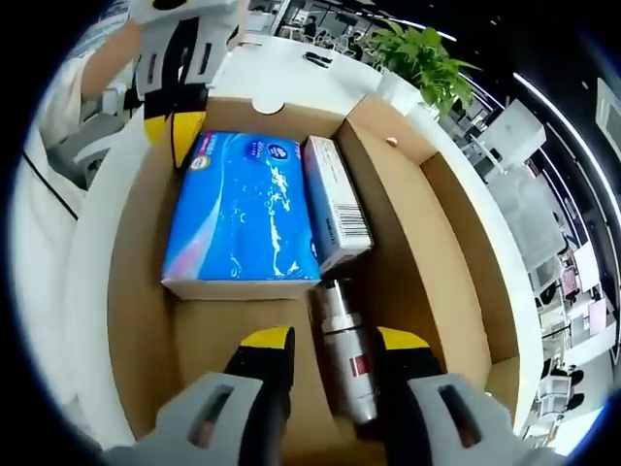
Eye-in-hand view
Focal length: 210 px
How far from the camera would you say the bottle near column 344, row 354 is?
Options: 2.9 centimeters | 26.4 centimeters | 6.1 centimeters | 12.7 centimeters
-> 12.7 centimeters
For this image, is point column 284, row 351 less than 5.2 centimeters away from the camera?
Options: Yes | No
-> No
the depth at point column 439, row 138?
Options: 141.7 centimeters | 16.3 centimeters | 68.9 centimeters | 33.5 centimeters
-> 68.9 centimeters
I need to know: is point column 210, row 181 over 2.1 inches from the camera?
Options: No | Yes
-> Yes
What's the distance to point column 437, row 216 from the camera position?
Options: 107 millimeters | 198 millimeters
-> 198 millimeters
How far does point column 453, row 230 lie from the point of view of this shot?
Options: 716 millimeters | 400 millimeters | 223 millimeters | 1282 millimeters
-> 223 millimeters
